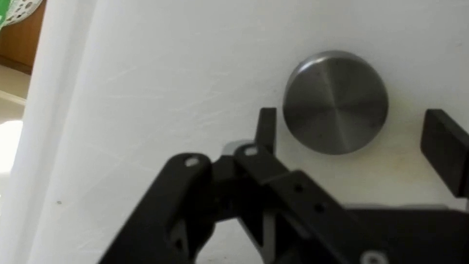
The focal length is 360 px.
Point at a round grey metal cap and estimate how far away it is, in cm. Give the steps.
Pixel: (335, 105)
Edge pixels: (287, 86), (385, 119)
Span in pixels = √((385 − 287)² + (119 − 86)²) = 103 px
Actual span ≈ 4.4 cm
Depth = focal length × actual span ÷ span in pixels = 360 × 4.4 ÷ 103 = 15.4 cm
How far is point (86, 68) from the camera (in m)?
0.166
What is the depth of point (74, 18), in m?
0.160
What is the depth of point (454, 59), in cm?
15.6
